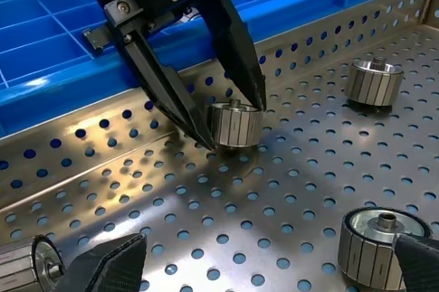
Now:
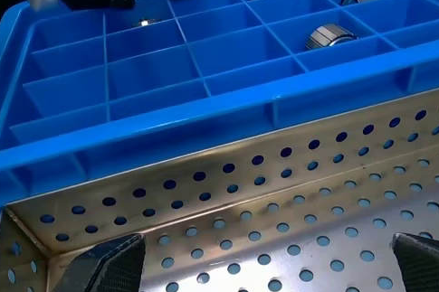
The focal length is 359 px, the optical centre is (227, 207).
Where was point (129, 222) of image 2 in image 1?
[50, 174]
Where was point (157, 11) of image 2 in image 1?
[32, 11]
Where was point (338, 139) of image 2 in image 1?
[207, 82]
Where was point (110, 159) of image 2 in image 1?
[25, 114]
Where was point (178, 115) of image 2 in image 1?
[77, 69]
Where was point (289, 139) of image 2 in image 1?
hidden
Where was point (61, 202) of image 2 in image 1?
out of view
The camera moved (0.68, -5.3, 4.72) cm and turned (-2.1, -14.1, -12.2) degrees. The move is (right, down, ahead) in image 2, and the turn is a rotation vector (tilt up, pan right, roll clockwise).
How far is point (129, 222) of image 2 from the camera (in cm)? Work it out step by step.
Same point in image 1: (50, 174)
Lens distortion: small
Corrected for the turn = (50, 174) rotated by (2.1, 14.1, 12.2) degrees = (160, 139)
Shift in y = 139 - 222 = -83 px
Pixels from centre = 139 - 207 = -68 px
Depth = (focal length * move down - pixels from centre * move ahead) / shift = (359 * (-5.3) - (-68) * 4.72) / (-83) = (-1902.7 - (-320.96)) / (-83) = -1581.74 / (-83) = 19.1 cm
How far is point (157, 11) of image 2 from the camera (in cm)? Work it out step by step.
Same point in image 1: (32, 11)
Lens distortion: small
Corrected for the turn = (32, 11) rotated by (2.1, 14.1, 12.2) degrees = (174, -15)
Shift in y = -15 - 11 = -26 px
Pixels from centre = -15 - 207 = -222 px
Depth = (focal length * move down - pixels from centre * move ahead) / shift = (359 * (-5.3) - (-222) * 4.72) / (-26) = (-1902.7 - (-1047.84)) / (-26) = -854.86 / (-26) = 32.9 cm
